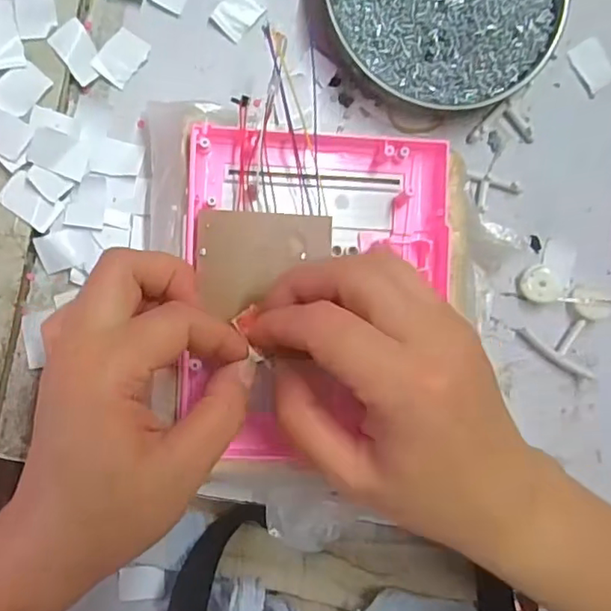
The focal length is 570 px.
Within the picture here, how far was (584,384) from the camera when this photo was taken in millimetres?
367

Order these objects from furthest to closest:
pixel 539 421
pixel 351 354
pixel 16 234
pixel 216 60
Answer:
pixel 539 421
pixel 216 60
pixel 16 234
pixel 351 354

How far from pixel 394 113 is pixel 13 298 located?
0.775 feet

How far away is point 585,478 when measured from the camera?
0.364 meters

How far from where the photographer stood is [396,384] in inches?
7.94

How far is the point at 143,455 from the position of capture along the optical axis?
0.199 m

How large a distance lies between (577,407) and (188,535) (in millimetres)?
261

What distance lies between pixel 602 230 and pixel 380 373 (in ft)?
0.785

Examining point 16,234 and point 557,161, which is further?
point 557,161

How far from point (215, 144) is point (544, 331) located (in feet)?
0.733

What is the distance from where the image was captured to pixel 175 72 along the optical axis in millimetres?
318

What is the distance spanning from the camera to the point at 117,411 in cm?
19.7

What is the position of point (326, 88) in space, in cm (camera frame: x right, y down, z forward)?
(1.0, -12.3, 33.6)

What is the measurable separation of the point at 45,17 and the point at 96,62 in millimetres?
32

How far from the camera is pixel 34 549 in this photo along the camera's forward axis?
0.195 m

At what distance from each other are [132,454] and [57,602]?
6.8cm

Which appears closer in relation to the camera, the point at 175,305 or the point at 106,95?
the point at 175,305

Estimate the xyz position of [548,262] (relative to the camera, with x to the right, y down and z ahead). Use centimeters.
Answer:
(14.3, -2.5, 36.4)

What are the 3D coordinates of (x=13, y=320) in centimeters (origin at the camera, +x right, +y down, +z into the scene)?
(-15.5, 0.8, 28.5)

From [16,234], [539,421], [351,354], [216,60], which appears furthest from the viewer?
[539,421]

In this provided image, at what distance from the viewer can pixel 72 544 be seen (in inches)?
7.81

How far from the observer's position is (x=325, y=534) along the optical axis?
0.292 metres

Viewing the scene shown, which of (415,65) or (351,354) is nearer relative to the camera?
(351,354)
